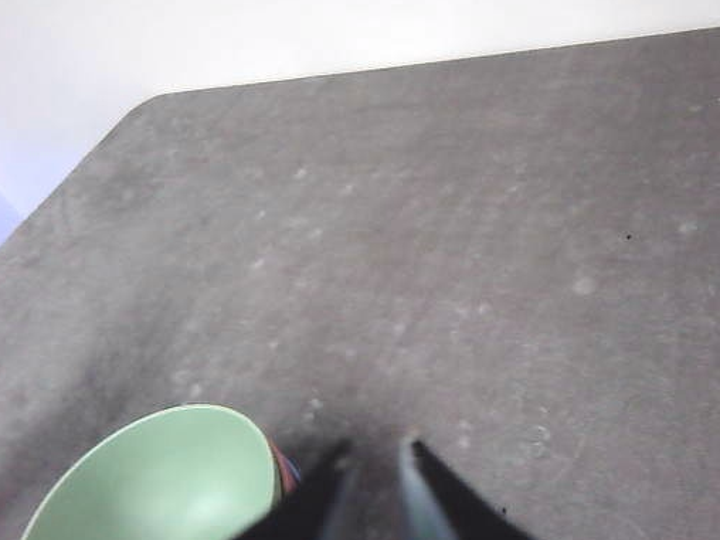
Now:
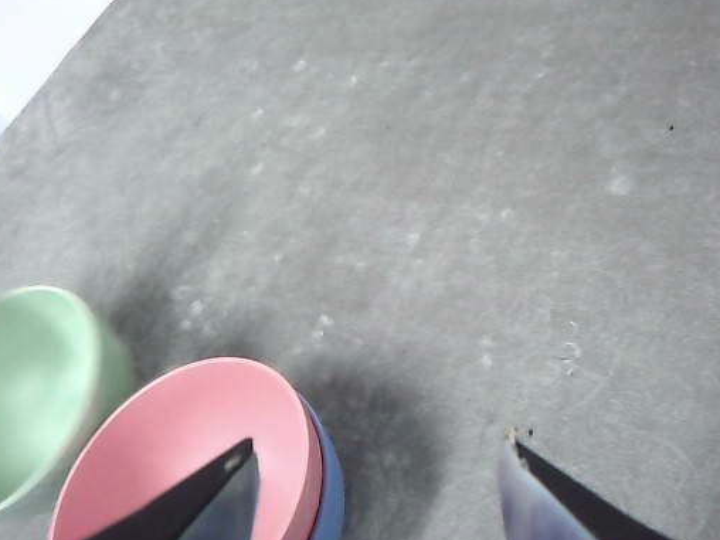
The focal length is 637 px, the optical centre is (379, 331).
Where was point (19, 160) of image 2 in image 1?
[34, 251]
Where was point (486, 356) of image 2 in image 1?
[464, 438]
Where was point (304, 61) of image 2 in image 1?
[304, 170]
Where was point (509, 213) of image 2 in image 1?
[486, 308]
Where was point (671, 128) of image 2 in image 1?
[628, 237]
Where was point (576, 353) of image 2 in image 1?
[545, 436]
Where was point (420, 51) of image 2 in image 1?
[408, 165]
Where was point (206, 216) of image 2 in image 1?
[208, 305]
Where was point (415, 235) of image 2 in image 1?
[401, 327]
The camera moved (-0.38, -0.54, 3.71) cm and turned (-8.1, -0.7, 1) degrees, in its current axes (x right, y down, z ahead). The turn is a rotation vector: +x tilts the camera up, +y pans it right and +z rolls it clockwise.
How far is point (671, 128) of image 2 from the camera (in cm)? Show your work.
Same point in image 1: (628, 237)
Lens distortion: small
Without the rotation = (628, 237) rotated by (8.1, 0.7, -1) degrees = (643, 137)
Shift in x = 643 - 671 = -28 px
Pixels from centre = 643 - 379 = 264 px
Depth = (focal length · move right - pixels from centre · move ahead) / shift = (637 · (-0.38) - 264 · 3.71) / (-28) = (-242.06 - 979.44) / (-28) = -1221.5 / (-28) = 43.6 cm
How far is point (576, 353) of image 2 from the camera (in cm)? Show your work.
Same point in image 1: (545, 436)
Lens distortion: small
Without the rotation = (545, 436) rotated by (8.1, 0.7, -1) degrees = (552, 342)
Shift in x = 552 - 576 = -24 px
Pixels from centre = 552 - 379 = 173 px
Depth = (focal length · move right - pixels from centre · move ahead) / shift = (637 · (-0.38) - 173 · 3.71) / (-24) = (-242.06 - 641.83) / (-24) = -883.89 / (-24) = 36.8 cm
